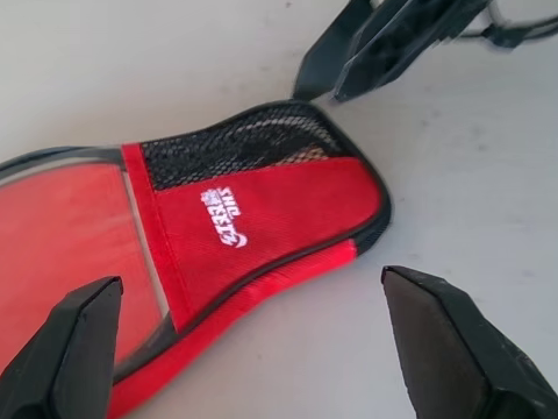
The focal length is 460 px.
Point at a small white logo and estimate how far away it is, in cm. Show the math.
Position in the image: (220, 201)
Edges: (214, 223), (240, 211)
Size in the image = sqrt((240 - 214)**2 + (223 - 211)**2) = 29 px
Physical size ~ 1.6 cm
Distance from the camera = focal length * physical size / size in the image = 460 * 1.6 / 29 = 25.4 cm
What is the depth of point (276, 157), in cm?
27.6
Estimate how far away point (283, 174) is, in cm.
26.6
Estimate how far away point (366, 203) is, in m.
0.249
